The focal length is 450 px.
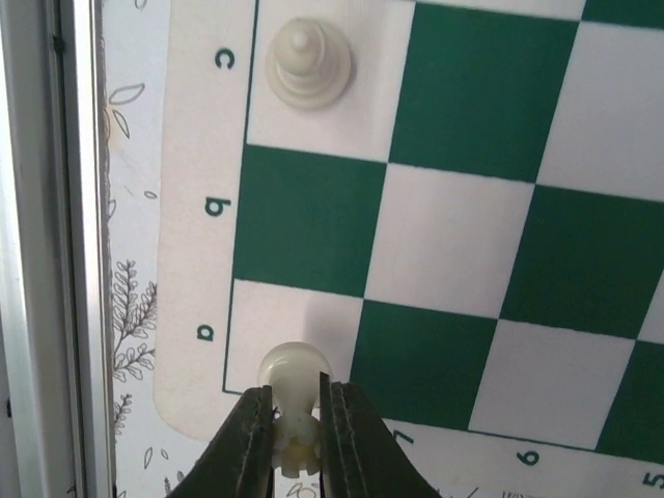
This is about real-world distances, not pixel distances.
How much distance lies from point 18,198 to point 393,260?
10.6cm

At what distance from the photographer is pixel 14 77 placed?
0.110m

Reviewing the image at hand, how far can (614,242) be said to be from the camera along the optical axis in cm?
11.9

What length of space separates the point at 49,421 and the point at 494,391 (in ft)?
0.464

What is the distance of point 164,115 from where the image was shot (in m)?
0.111

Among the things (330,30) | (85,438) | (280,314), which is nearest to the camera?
(330,30)

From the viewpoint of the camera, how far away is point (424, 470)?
139 mm

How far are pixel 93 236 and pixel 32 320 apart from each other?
0.107ft

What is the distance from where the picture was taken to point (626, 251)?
11.9cm

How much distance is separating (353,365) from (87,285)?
8.6 cm

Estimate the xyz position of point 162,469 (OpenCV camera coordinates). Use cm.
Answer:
(-5.7, 7.4, 14.3)

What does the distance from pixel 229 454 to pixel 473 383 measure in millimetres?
88

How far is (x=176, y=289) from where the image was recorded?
124mm

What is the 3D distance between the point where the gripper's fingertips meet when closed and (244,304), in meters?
0.041

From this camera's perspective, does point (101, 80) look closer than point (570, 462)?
Yes

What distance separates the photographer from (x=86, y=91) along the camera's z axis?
0.117 meters

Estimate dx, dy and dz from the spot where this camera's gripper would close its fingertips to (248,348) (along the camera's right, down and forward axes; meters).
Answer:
(-0.018, -0.006, 0.034)

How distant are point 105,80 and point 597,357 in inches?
5.97

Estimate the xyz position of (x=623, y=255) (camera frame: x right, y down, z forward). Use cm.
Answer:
(7.4, 0.2, 12.0)

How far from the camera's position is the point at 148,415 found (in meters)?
0.137

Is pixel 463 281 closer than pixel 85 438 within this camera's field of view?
Yes

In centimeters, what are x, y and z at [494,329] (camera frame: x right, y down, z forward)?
(4.4, 2.2, 12.6)

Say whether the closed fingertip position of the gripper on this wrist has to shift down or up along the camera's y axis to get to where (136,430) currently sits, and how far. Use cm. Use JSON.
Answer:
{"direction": "down", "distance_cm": 2.4}

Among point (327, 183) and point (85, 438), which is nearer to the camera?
point (327, 183)

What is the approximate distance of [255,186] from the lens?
0.116 meters

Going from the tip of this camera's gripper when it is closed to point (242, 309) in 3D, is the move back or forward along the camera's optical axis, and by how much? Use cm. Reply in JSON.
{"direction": "forward", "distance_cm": 3.1}

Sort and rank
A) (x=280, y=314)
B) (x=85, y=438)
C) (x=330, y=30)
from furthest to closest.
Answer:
(x=85, y=438), (x=280, y=314), (x=330, y=30)
